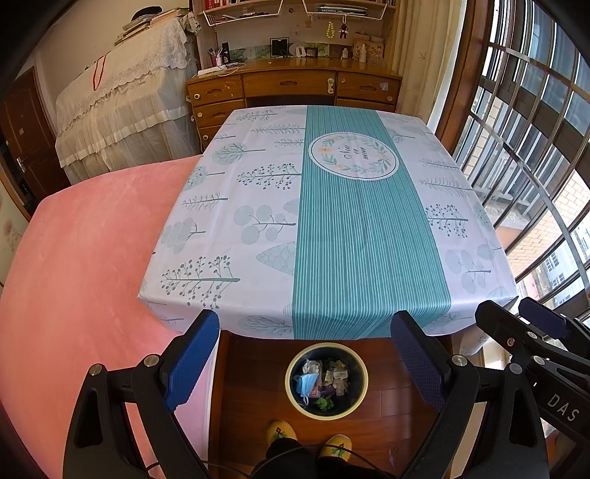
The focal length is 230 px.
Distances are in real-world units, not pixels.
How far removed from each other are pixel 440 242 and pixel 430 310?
0.417ft

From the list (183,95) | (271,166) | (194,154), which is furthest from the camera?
(194,154)

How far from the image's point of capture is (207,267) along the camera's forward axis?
1.023 feet

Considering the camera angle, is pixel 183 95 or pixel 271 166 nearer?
pixel 271 166

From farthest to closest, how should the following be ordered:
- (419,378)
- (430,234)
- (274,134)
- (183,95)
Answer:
(183,95) > (274,134) > (430,234) > (419,378)

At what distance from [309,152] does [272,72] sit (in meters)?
0.840

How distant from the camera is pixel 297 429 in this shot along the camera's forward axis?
672 millimetres

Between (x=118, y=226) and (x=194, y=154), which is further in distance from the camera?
(x=194, y=154)

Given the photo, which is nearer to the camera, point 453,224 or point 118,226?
point 453,224

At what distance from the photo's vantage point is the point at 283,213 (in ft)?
1.209

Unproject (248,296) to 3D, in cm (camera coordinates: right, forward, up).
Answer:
(-7.4, 28.8, -5.9)

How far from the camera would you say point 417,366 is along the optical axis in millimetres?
73

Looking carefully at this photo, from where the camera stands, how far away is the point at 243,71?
87.7 cm

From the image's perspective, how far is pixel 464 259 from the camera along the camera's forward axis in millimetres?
317

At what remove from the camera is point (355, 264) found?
31.5cm

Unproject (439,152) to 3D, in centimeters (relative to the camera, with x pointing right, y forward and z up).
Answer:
(37.4, 50.1, 27.4)

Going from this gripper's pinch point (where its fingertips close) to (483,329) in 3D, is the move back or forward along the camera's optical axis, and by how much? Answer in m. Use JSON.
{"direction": "back", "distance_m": 0.027}

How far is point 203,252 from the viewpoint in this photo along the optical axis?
1.068 ft

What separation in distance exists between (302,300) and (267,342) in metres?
0.675

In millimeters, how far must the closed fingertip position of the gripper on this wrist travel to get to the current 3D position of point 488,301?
119

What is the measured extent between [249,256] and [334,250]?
124mm

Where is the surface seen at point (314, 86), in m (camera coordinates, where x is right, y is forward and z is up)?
(0.055, 0.954, 0.865)

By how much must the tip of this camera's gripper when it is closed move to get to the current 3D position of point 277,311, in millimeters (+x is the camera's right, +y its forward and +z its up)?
(-34, 150, -41)

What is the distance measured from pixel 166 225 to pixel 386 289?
0.385 metres

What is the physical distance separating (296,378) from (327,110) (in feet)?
2.851

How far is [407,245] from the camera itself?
0.333 meters

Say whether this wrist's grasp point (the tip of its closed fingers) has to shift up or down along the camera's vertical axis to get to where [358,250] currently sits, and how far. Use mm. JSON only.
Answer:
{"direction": "up", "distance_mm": 37}
